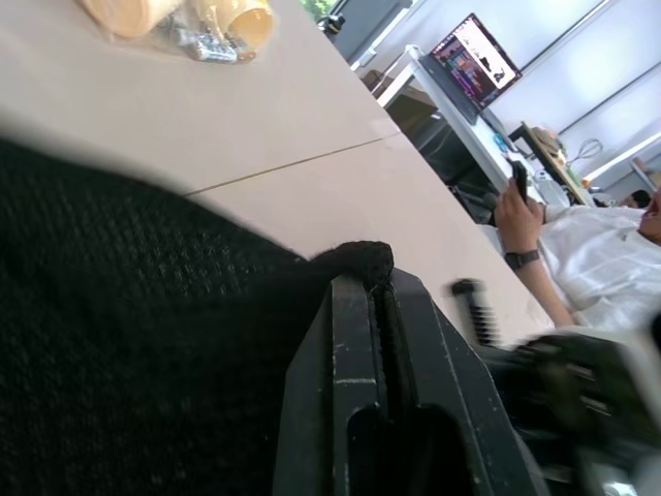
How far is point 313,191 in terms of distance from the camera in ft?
1.157

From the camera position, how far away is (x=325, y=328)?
0.072 m

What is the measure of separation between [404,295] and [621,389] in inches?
3.59

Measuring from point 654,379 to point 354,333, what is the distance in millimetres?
109

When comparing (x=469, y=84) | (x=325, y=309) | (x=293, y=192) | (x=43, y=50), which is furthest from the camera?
(x=469, y=84)

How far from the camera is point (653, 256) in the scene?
870 millimetres

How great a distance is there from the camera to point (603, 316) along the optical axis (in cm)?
84.6

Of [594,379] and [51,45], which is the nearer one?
[594,379]

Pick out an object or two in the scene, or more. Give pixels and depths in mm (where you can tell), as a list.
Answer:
- seated person (594, 258)
- phone (521, 182): 886 mm

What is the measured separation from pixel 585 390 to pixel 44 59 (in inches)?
12.29

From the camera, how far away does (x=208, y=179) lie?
27.2cm

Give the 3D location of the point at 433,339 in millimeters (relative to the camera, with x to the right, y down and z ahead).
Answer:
(17, 15, 68)

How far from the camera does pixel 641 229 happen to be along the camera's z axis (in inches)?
35.35

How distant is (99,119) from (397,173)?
356mm

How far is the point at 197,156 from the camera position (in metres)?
0.278

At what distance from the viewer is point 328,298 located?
0.261 feet

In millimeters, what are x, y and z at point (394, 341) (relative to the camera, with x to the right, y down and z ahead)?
(11, 16, 69)

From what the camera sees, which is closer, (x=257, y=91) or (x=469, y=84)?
(x=257, y=91)
